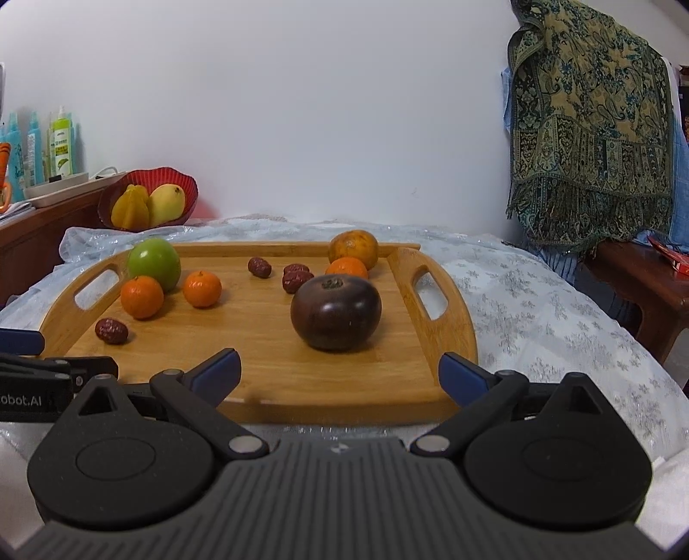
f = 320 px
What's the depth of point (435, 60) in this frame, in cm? I'd say 56.4 centimeters.
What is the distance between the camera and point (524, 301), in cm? It's roughly 32.1 centimeters from the lens.
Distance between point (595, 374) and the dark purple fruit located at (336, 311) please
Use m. Around 0.232 meters.
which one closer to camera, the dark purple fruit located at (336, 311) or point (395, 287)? The dark purple fruit located at (336, 311), it seems.
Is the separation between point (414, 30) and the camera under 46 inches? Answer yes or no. Yes.
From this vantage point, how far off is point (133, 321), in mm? Roughly 244 millimeters from the viewpoint.
